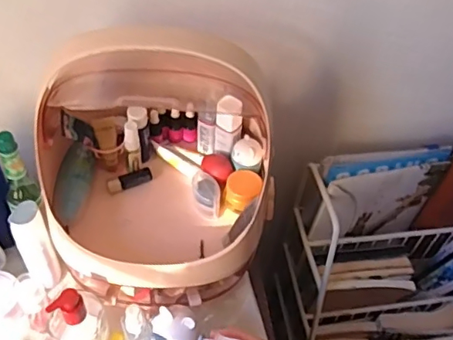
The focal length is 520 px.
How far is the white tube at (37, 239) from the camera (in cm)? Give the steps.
Endpoints: (19, 203), (50, 288)
Real span ≈ 12.2 cm
Apparent span = √((50 - 19)² + (288 - 203)²) = 90 px
Depth = focal length · real span / apparent span = 520 · 12.2 / 90 = 70.5 cm
